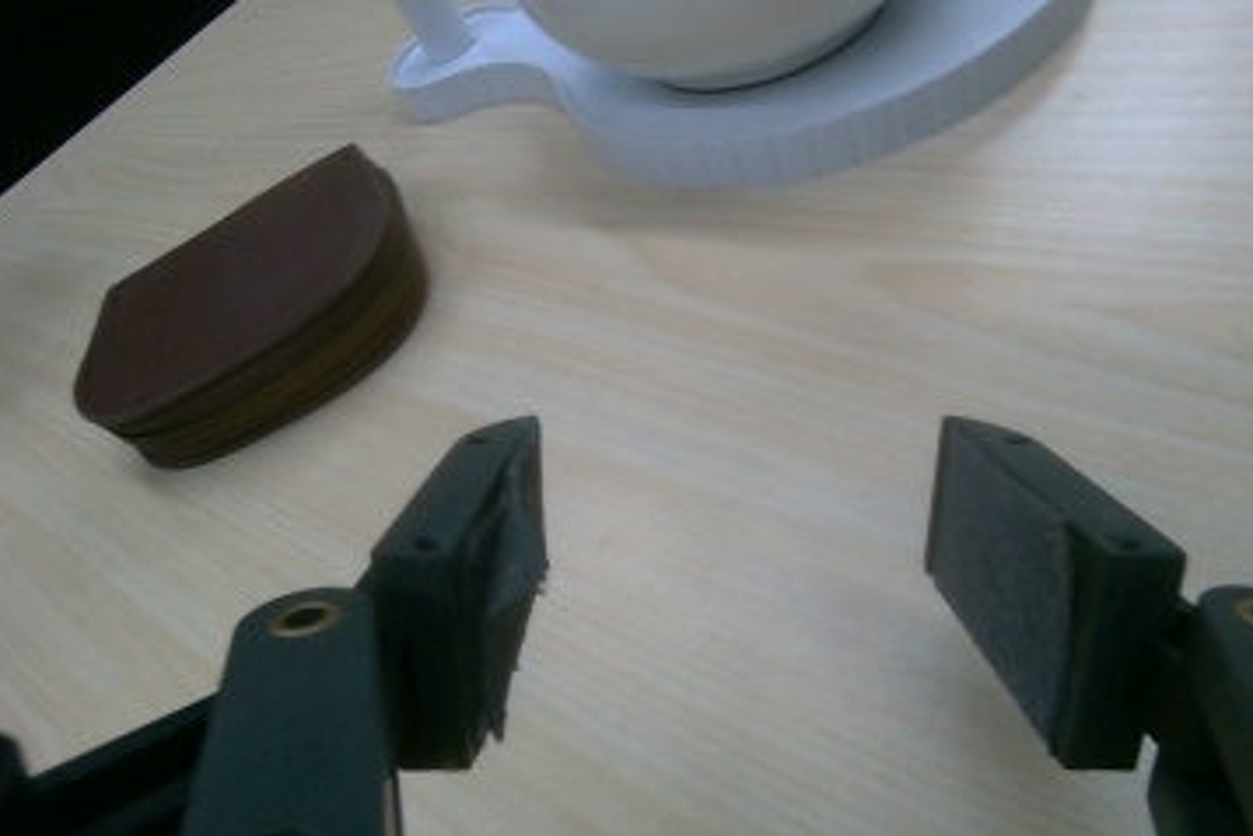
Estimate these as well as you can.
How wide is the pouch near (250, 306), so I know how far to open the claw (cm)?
Approximately 10.0 centimeters.
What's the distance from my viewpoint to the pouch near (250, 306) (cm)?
Looks like 21.2 centimeters.
